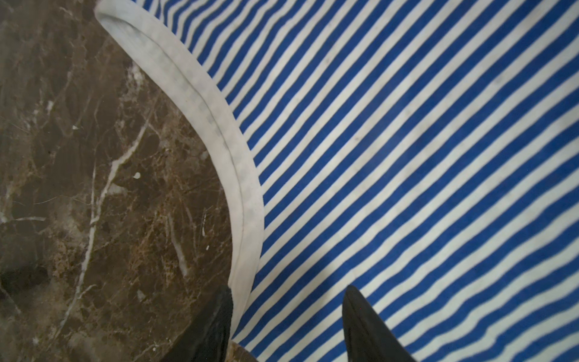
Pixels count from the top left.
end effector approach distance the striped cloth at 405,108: 42 mm
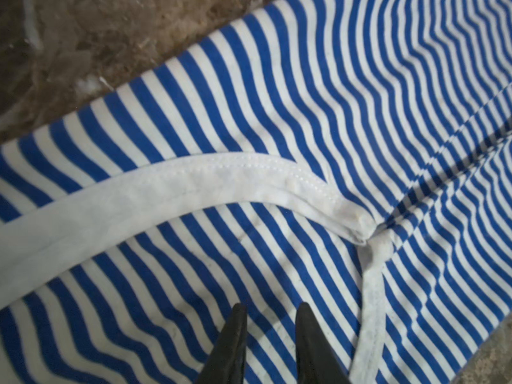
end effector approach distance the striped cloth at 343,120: 48 mm
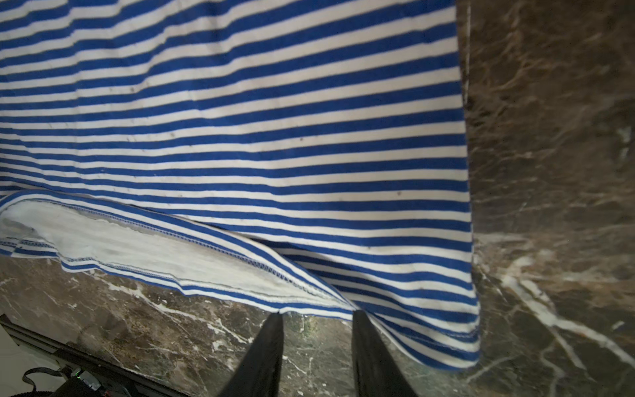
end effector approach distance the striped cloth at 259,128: 59 mm
